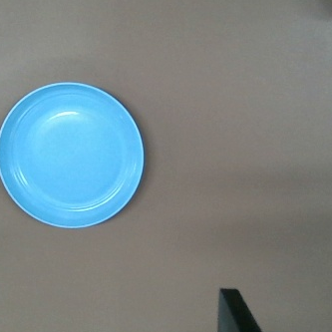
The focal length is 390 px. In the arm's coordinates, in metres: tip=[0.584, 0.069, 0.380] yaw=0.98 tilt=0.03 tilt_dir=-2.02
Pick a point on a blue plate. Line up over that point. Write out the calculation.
Blue plate: at (71, 155)
Spot straight below the gripper: (132, 168)
Offset right in the image ≈ -0.085 m
Offset up in the image ≈ 0.016 m
Image right, in the arm's axes = (cos(yaw), sin(yaw)) = (cos(0.98), sin(0.98)) = (0.557, 0.830)
Image up, in the arm's axes = (-sin(yaw), cos(yaw)) = (-0.830, 0.557)
Move = offset right * image right + offset up * image up = -0.085 * (0.557, 0.830) + 0.016 * (-0.830, 0.557) = (-0.061, -0.062) m
Goal = tip + move = (0.584, 0.069) + (-0.061, -0.062) = (0.523, 0.007) m
Distance to move = sqrt((-0.061)^2 + (-0.062)^2) = 0.087 m
Lined up before the move (within 0.02 m)? 0.087 >= 0.02, so no
